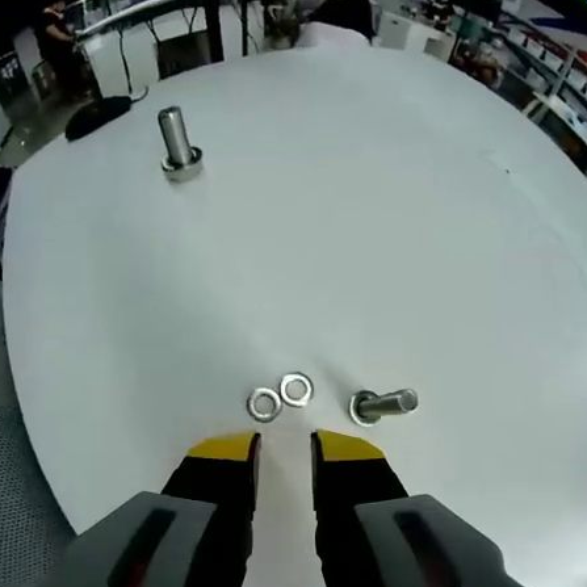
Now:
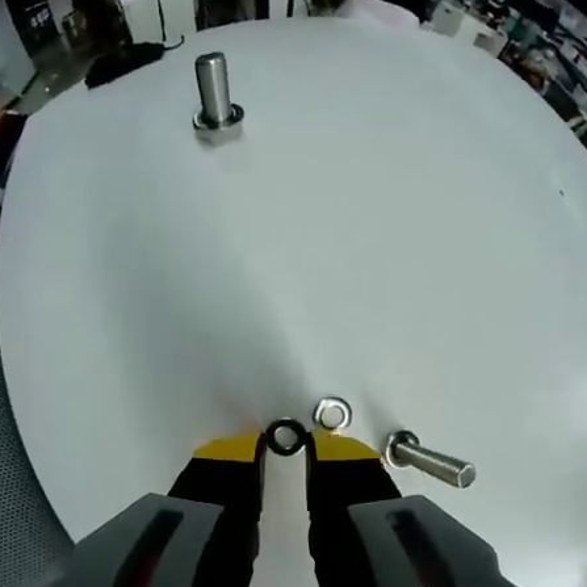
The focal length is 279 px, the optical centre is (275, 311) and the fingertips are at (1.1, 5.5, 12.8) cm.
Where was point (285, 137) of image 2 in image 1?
[239, 169]
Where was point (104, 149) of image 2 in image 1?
[88, 194]
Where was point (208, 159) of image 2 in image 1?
[176, 196]
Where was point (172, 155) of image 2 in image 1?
[147, 195]
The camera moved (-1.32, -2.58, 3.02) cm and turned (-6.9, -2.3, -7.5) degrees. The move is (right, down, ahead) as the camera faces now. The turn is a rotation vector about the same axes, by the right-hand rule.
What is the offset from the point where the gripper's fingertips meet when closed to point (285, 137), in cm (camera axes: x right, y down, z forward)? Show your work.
In image 1: (239, 169)
Lens distortion: too large to triangulate
Estimated depth ≈ 17.1 cm
Right of the camera ≈ 0.7 cm
Down from the camera ≈ -12.4 cm
From the fingertips = (right, down, depth) − fingertips = (0.7, -12.4, 17.1) − (1.1, 5.5, 12.8) = (-0.4, -17.9, 4.3) cm
Would closing now pinch that exact spot? no
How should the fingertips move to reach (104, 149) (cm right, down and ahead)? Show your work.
In image 1: (88, 194)
Lens distortion: too large to triangulate
Estimated depth ≈ 17.2 cm
Right of the camera ≈ -14.4 cm
Down from the camera ≈ -13.7 cm
From the fingertips = (right, down, depth) − fingertips = (-14.4, -13.7, 17.2) − (1.1, 5.5, 12.8) = (-15.5, -19.2, 4.4) cm
Would closing now pinch that exact spot? no
